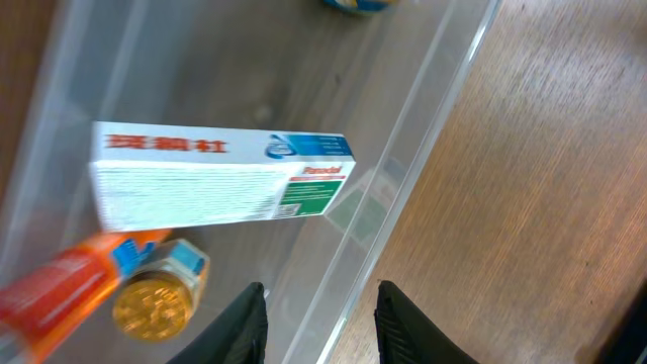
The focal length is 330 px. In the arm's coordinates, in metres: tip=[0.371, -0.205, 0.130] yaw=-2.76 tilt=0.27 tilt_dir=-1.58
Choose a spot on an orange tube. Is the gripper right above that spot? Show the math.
Orange tube: at (51, 299)
Spot straight below the gripper: (305, 205)
Gap right in the picture ≈ -0.093 m
Gap up in the picture ≈ -0.012 m
Picture right, in the arm's axes = (cos(yaw), sin(yaw)) = (cos(-2.76), sin(-2.76)) = (-0.928, -0.372)
Picture up, in the arm's axes = (-sin(yaw), cos(yaw)) = (0.372, -0.928)
Move = gap right × picture right + gap up × picture up = -0.093 × (-0.928, -0.372) + (-0.012) × (0.372, -0.928) = (0.082, 0.046) m
Target = tip + move = (0.371, -0.205) + (0.082, 0.046) = (0.453, -0.159) m
Length of the move = √(0.082² + 0.046²) = 0.094 m
Lined up (within 0.02 m)? 0.094 ≥ 0.02, so no
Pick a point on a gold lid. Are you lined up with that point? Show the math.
Gold lid: at (152, 309)
Spot straight below the gripper: (305, 205)
Gap right in the picture ≈ -0.082 m
Gap up in the picture ≈ -0.049 m
Picture right, in the arm's axes = (cos(yaw), sin(yaw)) = (cos(-2.76), sin(-2.76)) = (-0.928, -0.372)
Picture up, in the arm's axes = (-sin(yaw), cos(yaw)) = (0.372, -0.928)
Move = gap right × picture right + gap up × picture up = -0.082 × (-0.928, -0.372) + (-0.049) × (0.372, -0.928) = (0.058, 0.076) m
Target = tip + move = (0.371, -0.205) + (0.058, 0.076) = (0.429, -0.129) m
Length of the move = √(0.058² + 0.076²) = 0.096 m
Lined up (within 0.02 m)? 0.096 ≥ 0.02, so no
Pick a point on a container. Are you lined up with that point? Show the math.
Container: at (279, 65)
Spot straight below the gripper: (305, 205)
Gap right in the picture ≈ -0.015 m
Gap up in the picture ≈ 0.084 m
Picture right, in the arm's axes = (cos(yaw), sin(yaw)) = (cos(-2.76), sin(-2.76)) = (-0.928, -0.372)
Picture up, in the arm's axes = (-sin(yaw), cos(yaw)) = (0.372, -0.928)
Move = gap right × picture right + gap up × picture up = -0.015 × (-0.928, -0.372) + 0.084 × (0.372, -0.928) = (0.045, -0.072) m
Target = tip + move = (0.371, -0.205) + (0.045, -0.072) = (0.416, -0.277) m
Length of the move = √(0.045² + (-0.072)²) = 0.085 m
Lined up (within 0.02 m)? 0.085 ≥ 0.02, so no
